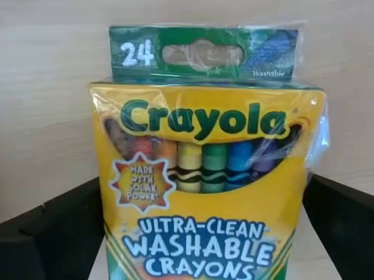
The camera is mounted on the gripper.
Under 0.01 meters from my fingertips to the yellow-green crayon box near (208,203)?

no

